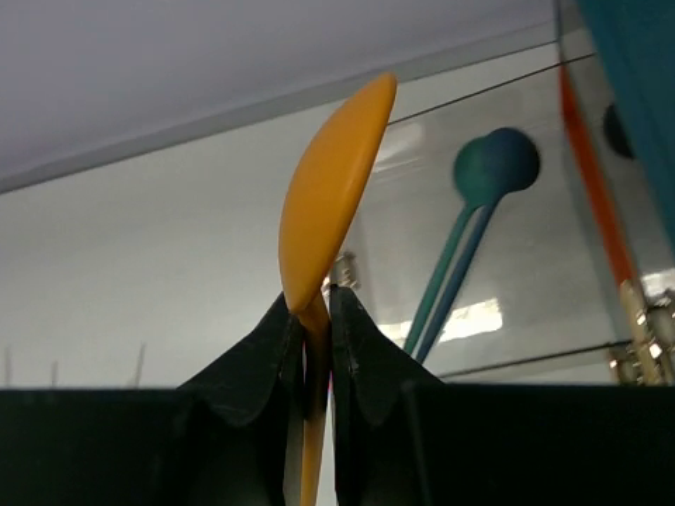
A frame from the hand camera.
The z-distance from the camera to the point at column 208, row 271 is 53 cm.
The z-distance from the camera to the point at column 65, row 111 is 59 cm.
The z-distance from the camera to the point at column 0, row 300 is 62 cm.
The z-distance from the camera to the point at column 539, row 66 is 47 cm.
